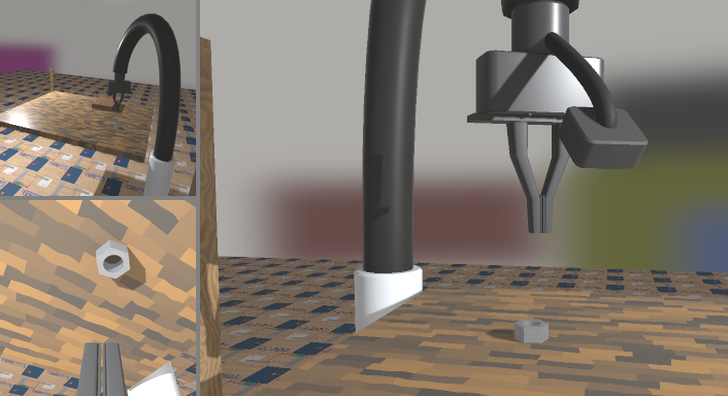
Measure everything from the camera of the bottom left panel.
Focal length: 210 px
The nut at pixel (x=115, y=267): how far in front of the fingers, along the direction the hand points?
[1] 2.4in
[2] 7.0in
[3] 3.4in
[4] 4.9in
[3] 3.4in
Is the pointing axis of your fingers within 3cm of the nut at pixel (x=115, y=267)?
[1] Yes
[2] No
[1] Yes
